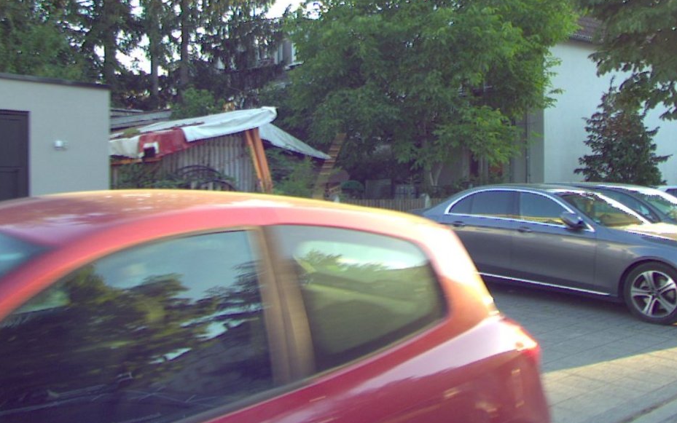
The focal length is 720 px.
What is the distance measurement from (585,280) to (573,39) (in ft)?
54.3

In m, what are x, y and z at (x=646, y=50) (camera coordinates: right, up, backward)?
(5.15, 2.64, -12.79)

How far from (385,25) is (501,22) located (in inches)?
127

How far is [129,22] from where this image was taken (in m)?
25.4

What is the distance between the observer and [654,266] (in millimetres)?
8465

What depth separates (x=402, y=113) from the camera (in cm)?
1803

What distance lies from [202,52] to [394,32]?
504 inches

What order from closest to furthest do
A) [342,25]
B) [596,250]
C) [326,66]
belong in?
[596,250], [342,25], [326,66]

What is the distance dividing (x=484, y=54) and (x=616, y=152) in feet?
22.8

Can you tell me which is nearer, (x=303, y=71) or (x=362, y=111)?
(x=362, y=111)

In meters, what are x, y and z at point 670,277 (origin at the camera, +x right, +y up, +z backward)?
(3.59, -0.69, -8.44)

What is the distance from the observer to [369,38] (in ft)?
56.5

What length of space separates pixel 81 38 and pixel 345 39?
946 cm

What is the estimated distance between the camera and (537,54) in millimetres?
20958

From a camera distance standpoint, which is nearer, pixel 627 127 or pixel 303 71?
pixel 303 71

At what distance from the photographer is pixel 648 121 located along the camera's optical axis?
22481mm

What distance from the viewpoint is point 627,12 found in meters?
12.8

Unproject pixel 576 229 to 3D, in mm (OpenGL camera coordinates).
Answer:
(2824, -197, -9113)

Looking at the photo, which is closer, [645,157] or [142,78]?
[645,157]

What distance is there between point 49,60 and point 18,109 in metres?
11.0

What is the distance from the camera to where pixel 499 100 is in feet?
65.6

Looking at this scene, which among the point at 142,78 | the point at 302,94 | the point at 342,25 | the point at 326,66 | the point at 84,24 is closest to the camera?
the point at 342,25

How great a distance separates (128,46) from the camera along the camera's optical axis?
26.3m
